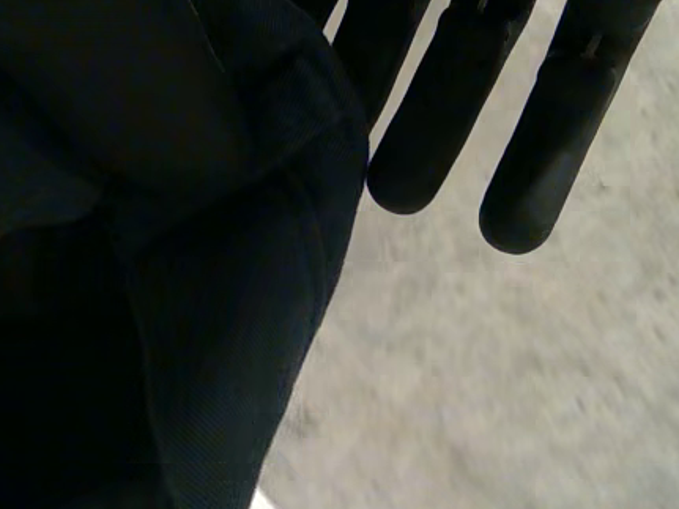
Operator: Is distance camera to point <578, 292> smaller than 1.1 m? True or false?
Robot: True.
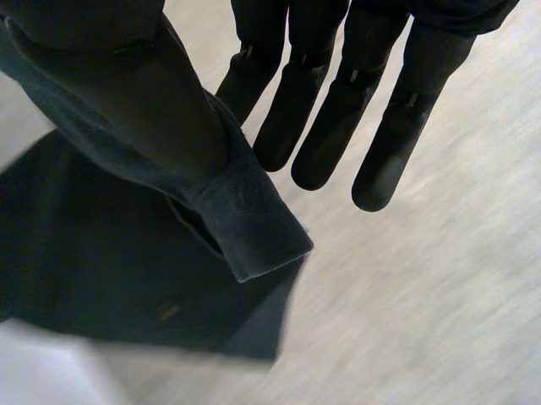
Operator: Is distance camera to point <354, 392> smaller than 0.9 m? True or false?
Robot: True.
